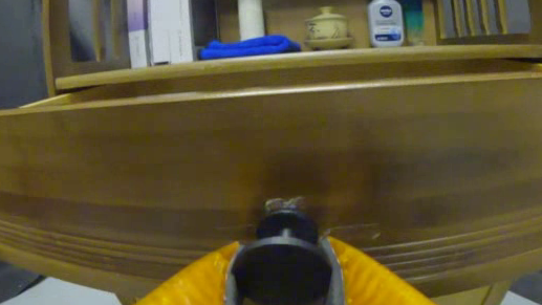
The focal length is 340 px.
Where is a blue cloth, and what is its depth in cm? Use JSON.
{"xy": [247, 47], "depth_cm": 48.8}
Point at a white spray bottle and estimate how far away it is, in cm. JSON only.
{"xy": [251, 3], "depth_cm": 57.5}
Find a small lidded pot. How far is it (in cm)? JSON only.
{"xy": [328, 28], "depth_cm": 53.9}
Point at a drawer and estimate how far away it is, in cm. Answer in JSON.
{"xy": [300, 167], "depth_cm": 13.5}
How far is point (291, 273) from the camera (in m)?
0.104
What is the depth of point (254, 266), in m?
0.104
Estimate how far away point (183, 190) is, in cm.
14.0
